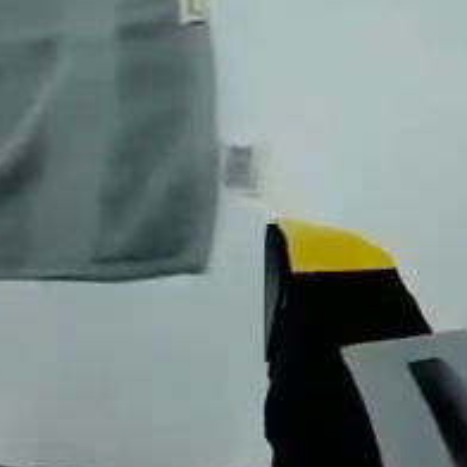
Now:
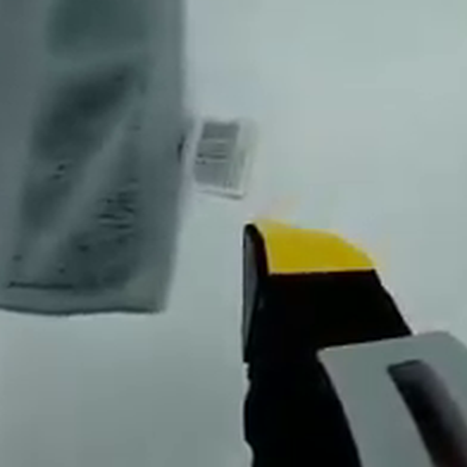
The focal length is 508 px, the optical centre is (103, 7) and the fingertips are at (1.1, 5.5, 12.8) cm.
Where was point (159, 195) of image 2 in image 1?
[202, 195]
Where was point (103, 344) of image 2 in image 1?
[158, 301]
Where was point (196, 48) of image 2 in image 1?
[225, 95]
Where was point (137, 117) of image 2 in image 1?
[185, 145]
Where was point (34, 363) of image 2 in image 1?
[103, 320]
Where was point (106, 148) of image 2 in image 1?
[163, 167]
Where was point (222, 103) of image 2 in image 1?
[246, 133]
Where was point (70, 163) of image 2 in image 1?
[136, 177]
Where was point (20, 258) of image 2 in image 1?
[99, 242]
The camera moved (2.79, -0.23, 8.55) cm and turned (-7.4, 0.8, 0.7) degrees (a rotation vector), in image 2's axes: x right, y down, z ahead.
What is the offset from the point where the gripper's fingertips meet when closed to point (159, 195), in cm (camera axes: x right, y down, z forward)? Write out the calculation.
In image 1: (202, 195)
Lens distortion: too large to triangulate
Estimated depth ≈ 16.8 cm
Right of the camera ≈ 2.0 cm
Down from the camera ≈ 6.6 cm
Offset = (right, down, depth) - fingertips = (2.0, 6.6, 16.8) - (1.1, 5.5, 12.8) = (0.9, 1.1, 4.0) cm
If I closed now, would that point be between the fingertips? no
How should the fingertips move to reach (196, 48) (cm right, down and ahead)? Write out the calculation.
In image 1: (225, 95)
Lens distortion: too large to triangulate
Estimated depth ≈ 20.1 cm
Right of the camera = (x - centre x) * depth / focal length = (196 - 103) * 20.1 / 508 = 3.7 cm
Down from the camera = (y - centre y) * depth / focal length = (48 - 7) * 20.1 / 508 = 1.6 cm
Offset = (right, down, depth) - fingertips = (3.7, 1.6, 20.1) - (1.1, 5.5, 12.8) = (2.6, -3.9, 7.3) cm
If I closed now, would that point be between the fingertips? no
